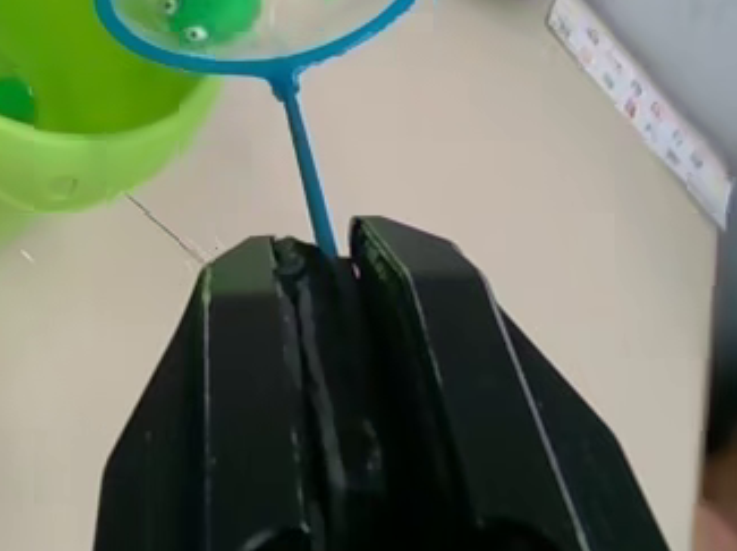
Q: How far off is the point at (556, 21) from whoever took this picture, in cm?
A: ~62.0 centimetres
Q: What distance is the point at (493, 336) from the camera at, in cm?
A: ~7.1 centimetres
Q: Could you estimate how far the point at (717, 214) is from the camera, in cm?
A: ~70.4 centimetres
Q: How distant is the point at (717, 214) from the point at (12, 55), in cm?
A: ~57.2 centimetres
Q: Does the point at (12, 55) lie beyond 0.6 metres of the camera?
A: no
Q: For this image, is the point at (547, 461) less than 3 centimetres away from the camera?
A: no
